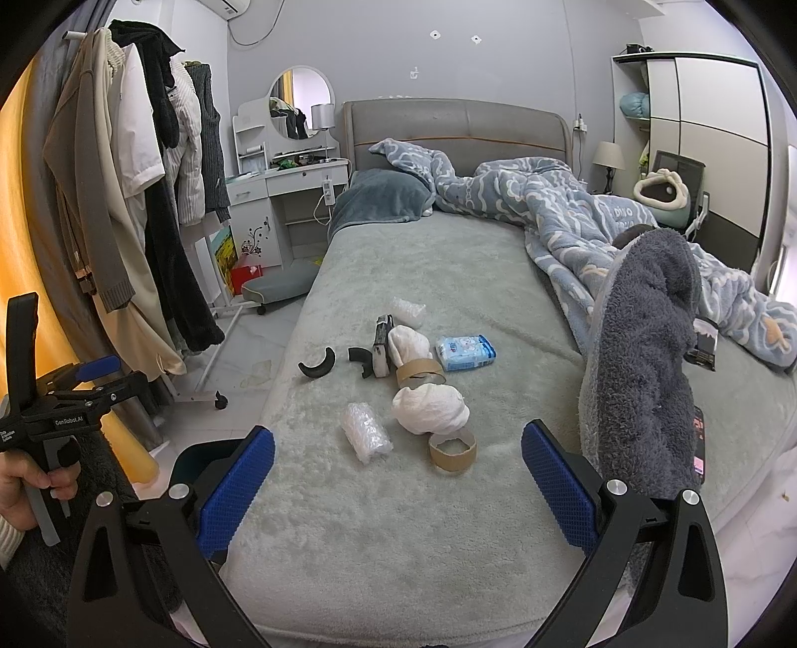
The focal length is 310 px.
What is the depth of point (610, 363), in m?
0.202
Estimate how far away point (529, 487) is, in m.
0.242
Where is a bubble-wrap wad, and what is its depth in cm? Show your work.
Pixel: (365, 432)
Endpoints: (348, 440), (380, 422)
Size in pixels = √((380 - 348)² + (440 - 422)²) = 37 px
True size ≈ 3.6 cm
Depth = focal length × true size / size in pixels = 310 × 3.6 / 37 = 30.2 cm
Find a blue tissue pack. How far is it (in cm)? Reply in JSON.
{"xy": [466, 353], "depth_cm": 39.4}
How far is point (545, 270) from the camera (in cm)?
59.1
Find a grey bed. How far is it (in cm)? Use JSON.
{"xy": [449, 279], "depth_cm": 62.8}
